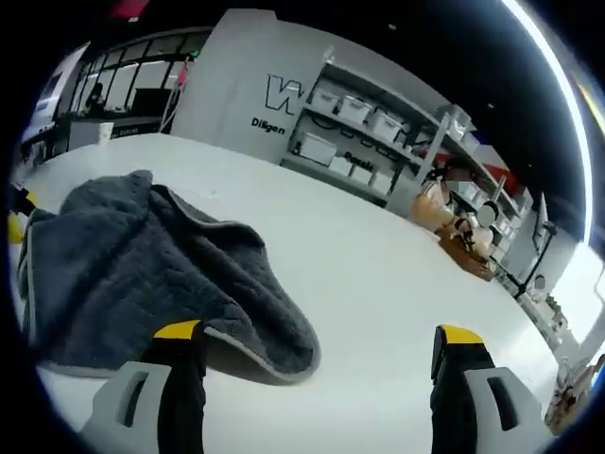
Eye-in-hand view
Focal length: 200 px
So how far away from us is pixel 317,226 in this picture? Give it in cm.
45.4 centimetres from the camera.
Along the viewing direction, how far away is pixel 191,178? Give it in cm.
Maybe 41.2 centimetres.
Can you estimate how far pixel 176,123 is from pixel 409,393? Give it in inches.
Approximately 126.2 inches.
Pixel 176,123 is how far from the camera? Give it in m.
The camera is 1.963 metres from pixel 176,123.
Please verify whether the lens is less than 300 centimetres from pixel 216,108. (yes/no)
Yes
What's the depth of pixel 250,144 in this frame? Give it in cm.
It's about 236.7 centimetres away.
